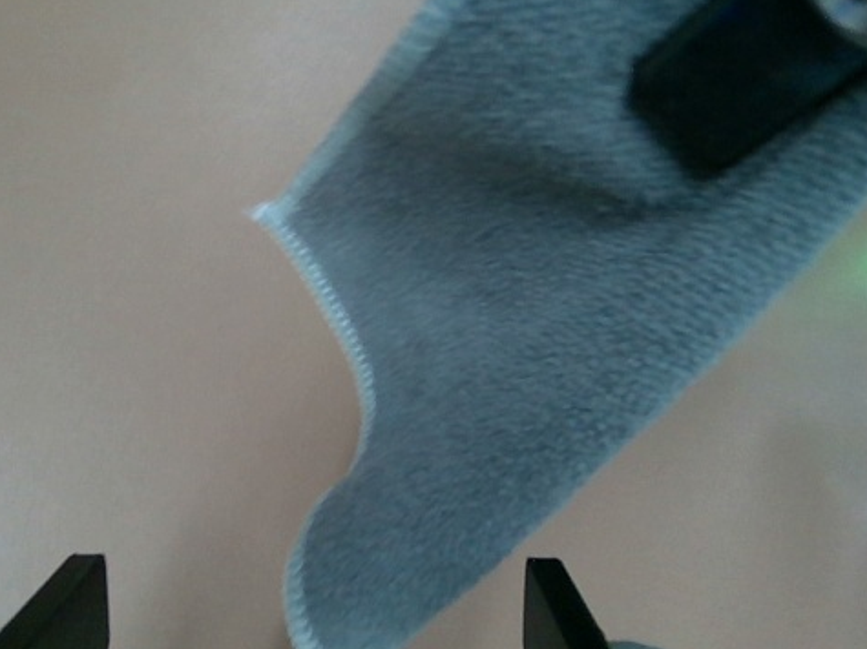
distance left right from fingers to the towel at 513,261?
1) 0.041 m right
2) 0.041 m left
1)
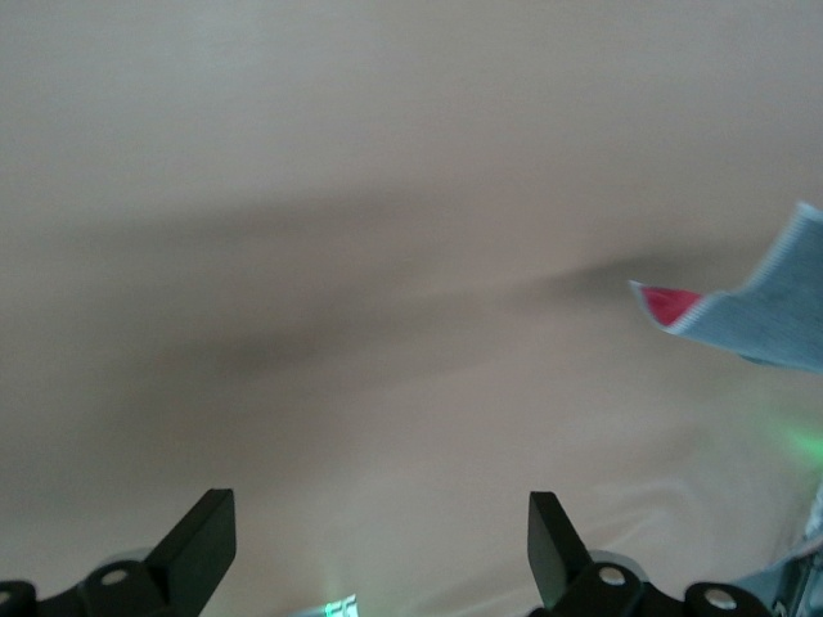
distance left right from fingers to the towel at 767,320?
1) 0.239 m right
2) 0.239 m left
1)
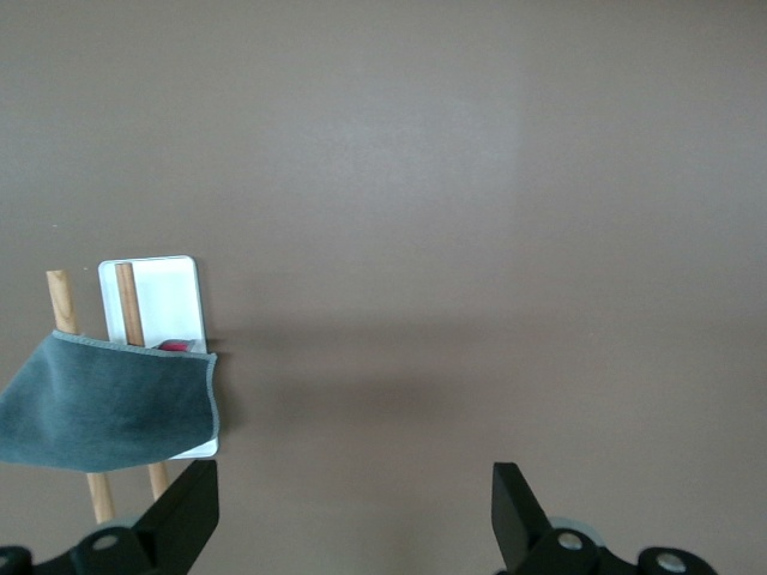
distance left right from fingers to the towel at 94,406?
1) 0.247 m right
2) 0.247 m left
2)
